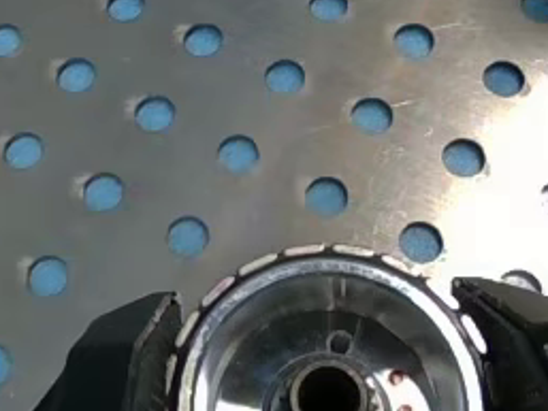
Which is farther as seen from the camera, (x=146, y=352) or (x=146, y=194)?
(x=146, y=194)

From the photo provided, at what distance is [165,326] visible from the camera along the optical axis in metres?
0.105

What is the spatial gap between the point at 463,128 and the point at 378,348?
0.164 feet

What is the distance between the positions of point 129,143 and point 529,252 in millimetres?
65

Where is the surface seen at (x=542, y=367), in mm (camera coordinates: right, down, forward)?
(27, 16, 84)

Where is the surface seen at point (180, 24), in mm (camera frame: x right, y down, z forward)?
(-16, -32, 146)

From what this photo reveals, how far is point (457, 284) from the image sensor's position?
0.117 metres

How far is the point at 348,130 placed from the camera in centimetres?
13.6

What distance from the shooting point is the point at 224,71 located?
0.142 meters

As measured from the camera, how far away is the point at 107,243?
13.0 cm

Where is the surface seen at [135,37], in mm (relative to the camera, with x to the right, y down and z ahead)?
(-24, -29, 145)

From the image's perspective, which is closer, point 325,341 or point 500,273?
point 325,341

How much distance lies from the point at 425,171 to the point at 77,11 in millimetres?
68

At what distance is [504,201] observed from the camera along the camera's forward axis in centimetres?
12.9

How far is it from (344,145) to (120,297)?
0.139 feet

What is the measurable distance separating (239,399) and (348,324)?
0.051ft

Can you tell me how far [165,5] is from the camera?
14.8 cm

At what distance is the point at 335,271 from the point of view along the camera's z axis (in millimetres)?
101

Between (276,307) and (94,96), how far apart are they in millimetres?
59

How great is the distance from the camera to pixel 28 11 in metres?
0.149
